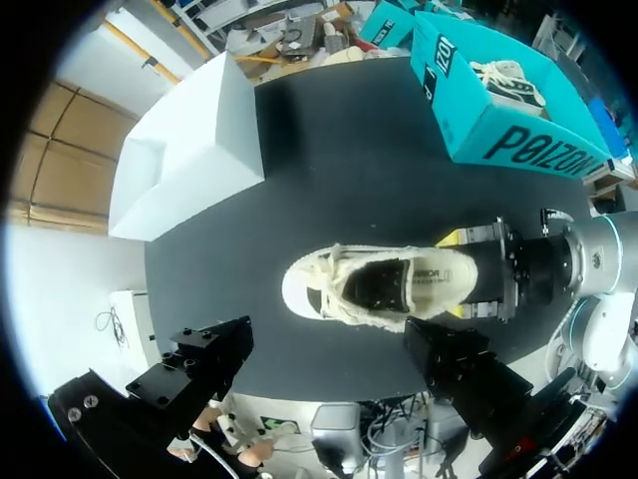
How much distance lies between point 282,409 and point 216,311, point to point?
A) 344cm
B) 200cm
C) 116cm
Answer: C
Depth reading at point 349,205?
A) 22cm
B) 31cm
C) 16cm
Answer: B
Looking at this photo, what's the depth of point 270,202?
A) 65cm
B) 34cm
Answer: B
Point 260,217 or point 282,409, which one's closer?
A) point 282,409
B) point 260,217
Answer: B
